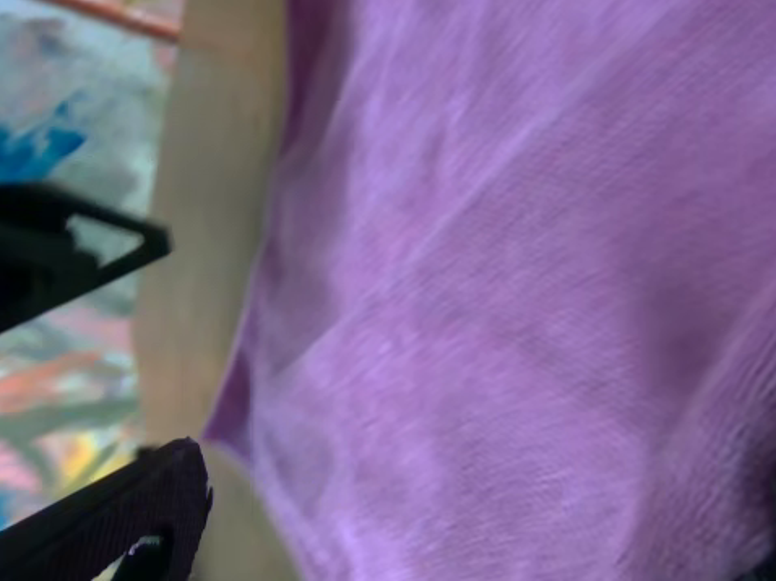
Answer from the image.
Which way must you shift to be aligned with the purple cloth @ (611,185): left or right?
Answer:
right
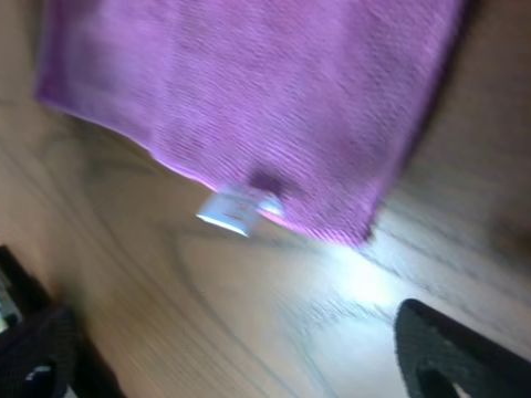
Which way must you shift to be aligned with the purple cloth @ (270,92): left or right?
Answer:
right
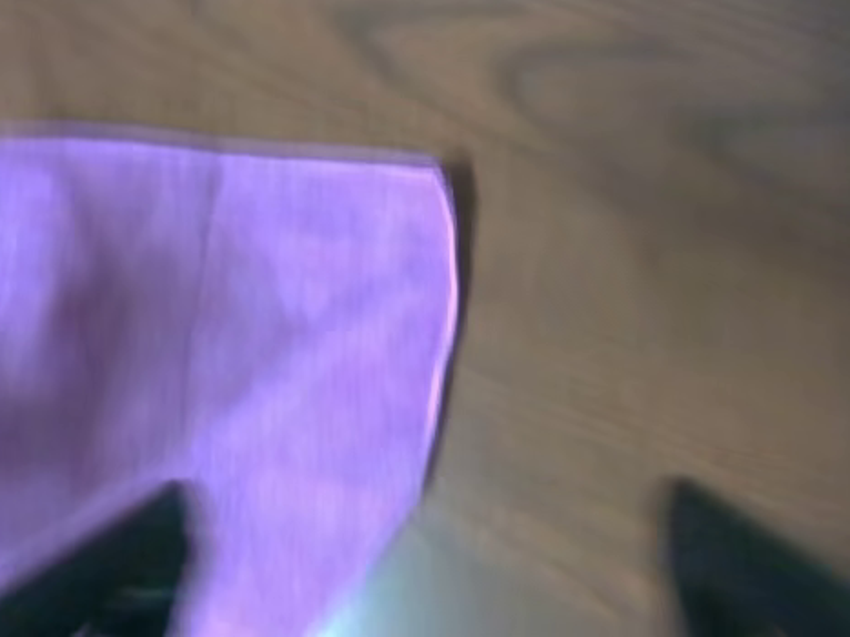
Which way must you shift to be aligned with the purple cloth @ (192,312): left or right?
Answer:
left
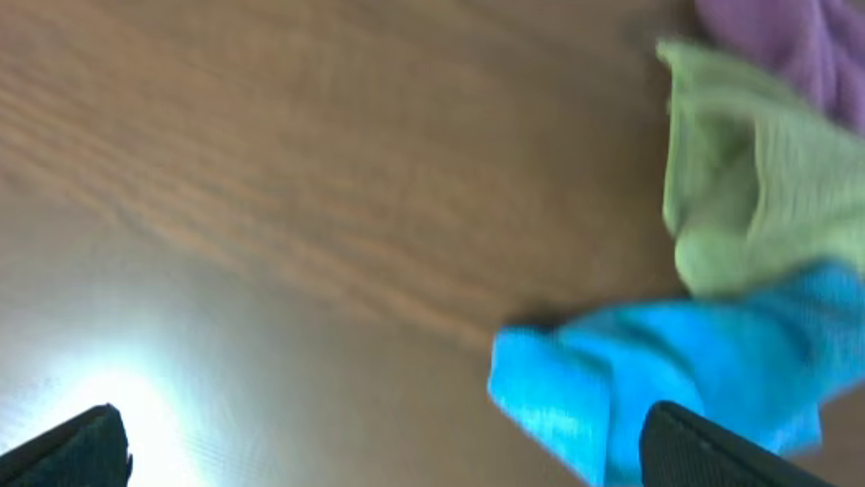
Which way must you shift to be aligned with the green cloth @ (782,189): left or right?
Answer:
right
